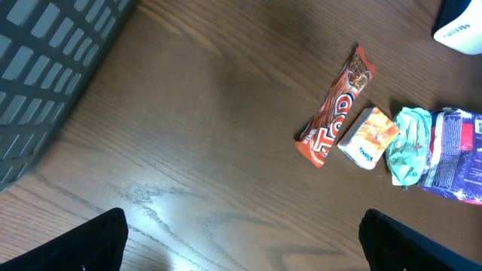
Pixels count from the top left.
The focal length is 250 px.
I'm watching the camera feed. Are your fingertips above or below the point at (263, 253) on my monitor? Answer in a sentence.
In the photo, the fingertips are above the point at (263, 253).
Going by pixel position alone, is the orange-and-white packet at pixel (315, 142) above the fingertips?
Yes.
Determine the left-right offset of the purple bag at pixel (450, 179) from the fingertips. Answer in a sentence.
That's 27.6 cm right.
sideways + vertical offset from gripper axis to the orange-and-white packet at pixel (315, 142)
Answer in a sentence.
Go 9.8 cm right and 8.1 cm down.
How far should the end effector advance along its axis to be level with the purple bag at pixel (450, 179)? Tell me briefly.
About 19.3 cm.
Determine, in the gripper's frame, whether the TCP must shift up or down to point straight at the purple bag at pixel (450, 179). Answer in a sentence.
You'd move down.
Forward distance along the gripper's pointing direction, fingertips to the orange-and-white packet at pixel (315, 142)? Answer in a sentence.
I'd say 22.3 cm.
